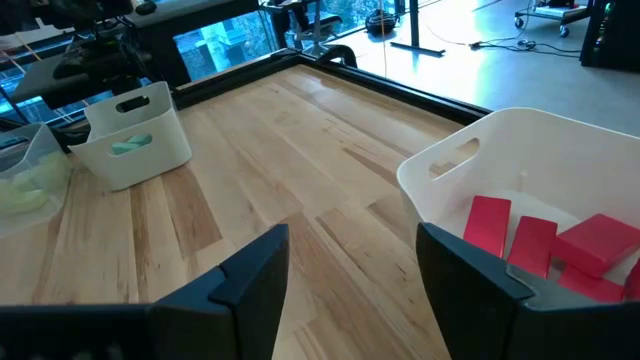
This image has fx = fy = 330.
(1) sideways + vertical offset from gripper axis to the red bar at (x=601, y=240)
Solution: right 6.8 inches, then down 2.3 inches
(2) How far is the red block at (x=487, y=223) from the end of the gripper fingers?
Solution: roughly 7.5 inches
